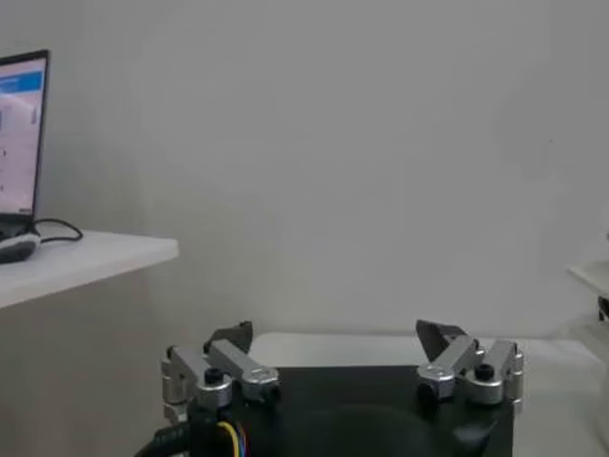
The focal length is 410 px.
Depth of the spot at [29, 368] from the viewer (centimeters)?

87 centimetres

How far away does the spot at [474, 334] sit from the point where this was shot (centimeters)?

69 centimetres

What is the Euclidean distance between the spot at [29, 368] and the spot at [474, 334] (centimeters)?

90 centimetres

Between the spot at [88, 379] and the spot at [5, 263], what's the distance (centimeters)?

54 centimetres

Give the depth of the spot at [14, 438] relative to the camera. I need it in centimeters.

90 centimetres

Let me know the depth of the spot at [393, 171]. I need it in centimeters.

67 centimetres

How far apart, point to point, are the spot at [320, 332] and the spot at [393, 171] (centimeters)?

31 centimetres

